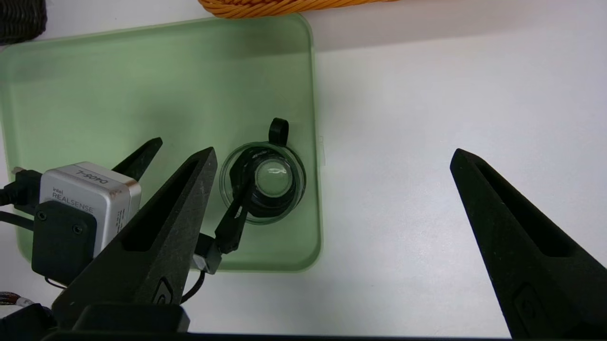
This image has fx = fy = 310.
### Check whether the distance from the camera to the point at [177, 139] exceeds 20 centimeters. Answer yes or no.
Yes.

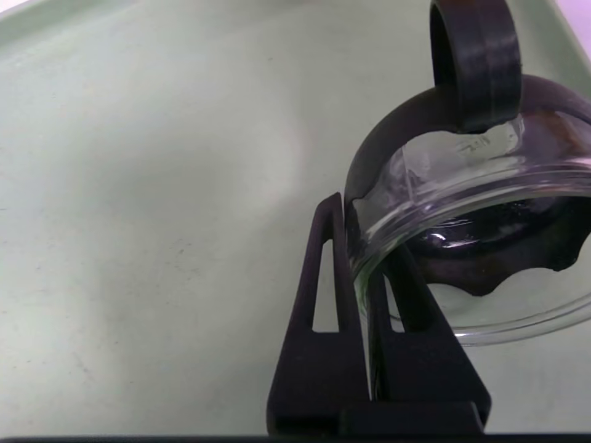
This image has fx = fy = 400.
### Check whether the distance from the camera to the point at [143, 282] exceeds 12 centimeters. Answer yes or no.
Yes.

